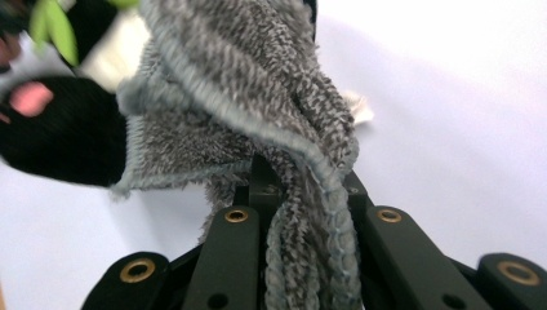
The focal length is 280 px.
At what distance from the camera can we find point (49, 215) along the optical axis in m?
0.244

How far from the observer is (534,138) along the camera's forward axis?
0.537 ft

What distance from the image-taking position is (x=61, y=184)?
0.255 m

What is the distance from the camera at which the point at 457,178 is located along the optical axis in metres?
0.166

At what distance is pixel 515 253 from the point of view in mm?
147

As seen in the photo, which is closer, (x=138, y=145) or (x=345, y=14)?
(x=138, y=145)

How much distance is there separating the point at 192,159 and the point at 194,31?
5.0cm

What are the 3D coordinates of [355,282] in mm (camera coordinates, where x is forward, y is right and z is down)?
(66, 19, 30)

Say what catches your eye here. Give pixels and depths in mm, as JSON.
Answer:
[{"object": "cloth", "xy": [245, 84], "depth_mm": 78}]

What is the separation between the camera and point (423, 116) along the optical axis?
0.186 metres

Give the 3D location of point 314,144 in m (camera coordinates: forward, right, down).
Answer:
(0.078, 0.011, -0.003)

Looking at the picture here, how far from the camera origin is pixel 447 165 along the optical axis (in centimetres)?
17.1

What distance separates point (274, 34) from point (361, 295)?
0.075 meters

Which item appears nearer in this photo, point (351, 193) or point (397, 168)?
point (351, 193)

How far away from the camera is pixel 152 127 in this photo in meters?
0.102

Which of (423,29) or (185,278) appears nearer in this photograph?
(185,278)

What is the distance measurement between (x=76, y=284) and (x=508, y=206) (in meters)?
0.291
